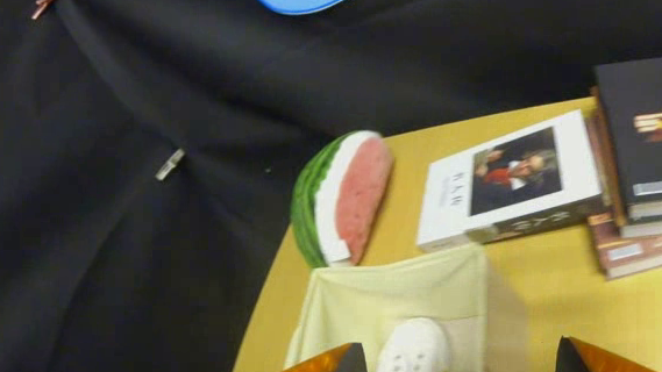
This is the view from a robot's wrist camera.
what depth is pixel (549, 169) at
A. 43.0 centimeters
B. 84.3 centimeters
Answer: A.
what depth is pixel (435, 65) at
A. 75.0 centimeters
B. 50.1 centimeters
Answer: A.
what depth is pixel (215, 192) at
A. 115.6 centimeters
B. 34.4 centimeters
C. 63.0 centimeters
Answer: A.
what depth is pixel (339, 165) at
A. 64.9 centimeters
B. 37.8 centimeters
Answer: A.
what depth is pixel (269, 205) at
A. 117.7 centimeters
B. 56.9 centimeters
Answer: A.
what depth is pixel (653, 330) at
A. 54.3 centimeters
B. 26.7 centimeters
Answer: B.
